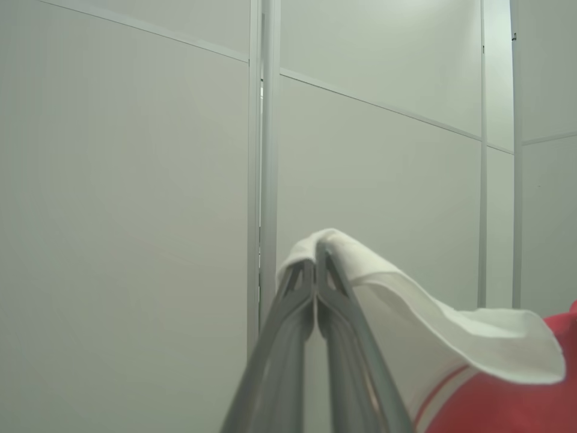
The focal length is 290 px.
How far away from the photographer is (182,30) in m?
0.54

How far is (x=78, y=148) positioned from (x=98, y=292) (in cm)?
22.0

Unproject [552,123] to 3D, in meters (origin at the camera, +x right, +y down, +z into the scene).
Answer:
(0.692, -0.248, 0.701)

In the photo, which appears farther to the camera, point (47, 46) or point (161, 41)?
point (161, 41)

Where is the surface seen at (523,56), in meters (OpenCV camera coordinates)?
(0.664, -0.457, 0.772)

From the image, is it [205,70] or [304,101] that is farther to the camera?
[304,101]

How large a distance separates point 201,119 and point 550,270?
911mm

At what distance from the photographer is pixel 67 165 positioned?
465 mm

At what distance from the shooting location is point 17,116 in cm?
44.2

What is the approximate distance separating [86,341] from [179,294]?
146 mm

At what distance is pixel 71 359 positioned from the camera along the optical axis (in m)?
0.46

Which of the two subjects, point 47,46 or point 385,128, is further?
point 385,128

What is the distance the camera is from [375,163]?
28.22 inches

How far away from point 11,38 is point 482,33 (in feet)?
3.92

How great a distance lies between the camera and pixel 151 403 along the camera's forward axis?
49.8 cm

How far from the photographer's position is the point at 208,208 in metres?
0.55

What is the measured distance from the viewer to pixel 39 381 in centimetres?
43.9
